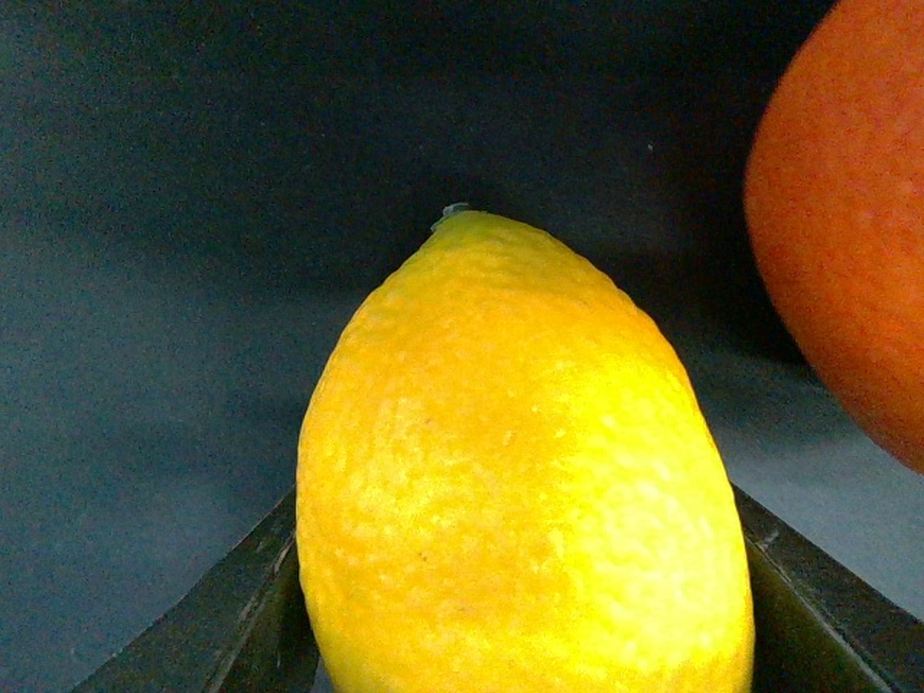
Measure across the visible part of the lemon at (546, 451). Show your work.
Physical span: about 5.2 cm
Edge pixels: (298, 451), (718, 451)
Apparent span = 718 - 298 = 420 px
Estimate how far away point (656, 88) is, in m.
0.111
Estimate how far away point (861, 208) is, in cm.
6.6
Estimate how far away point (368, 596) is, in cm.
6.0
